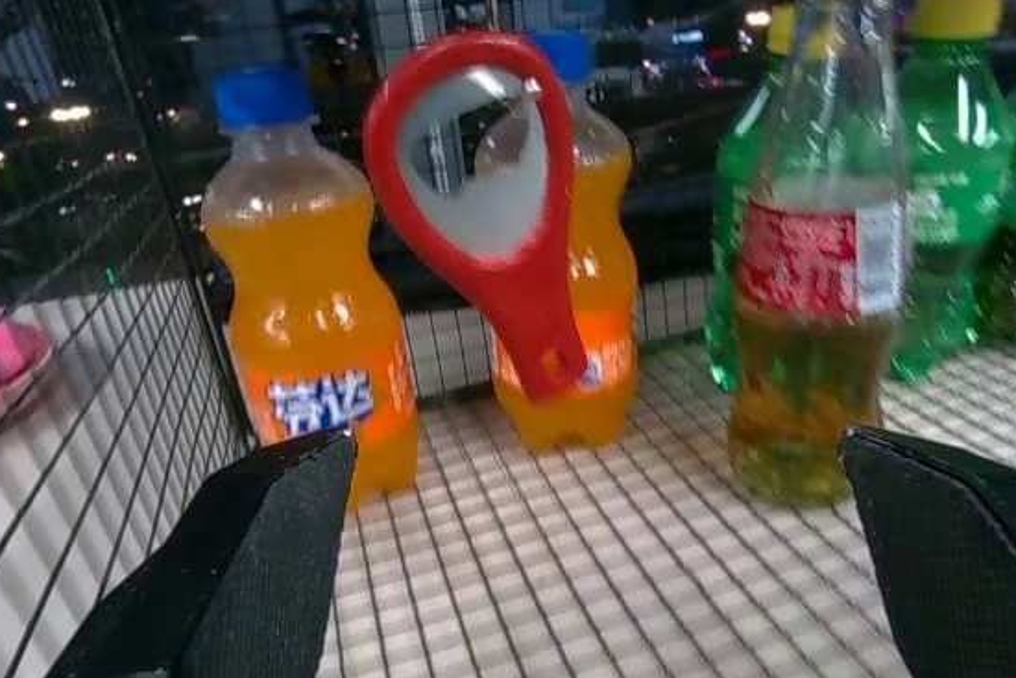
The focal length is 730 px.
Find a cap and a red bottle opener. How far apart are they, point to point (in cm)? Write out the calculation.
Cap: pixel (254, 98), depth ≈ 23.9 cm
Red bottle opener: pixel (508, 255), depth ≈ 25.6 cm
Offset across the image ≈ 9.8 cm
Depth offset = 25.6 - 23.9 = 1.7 cm
Straight-line distance = sqrt(offset across the image^2 + depth offset^2) = sqrt(9.8^2 + 1.7^2) = 9.9 cm
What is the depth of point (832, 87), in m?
0.227
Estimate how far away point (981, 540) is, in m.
0.071
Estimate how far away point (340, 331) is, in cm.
26.1
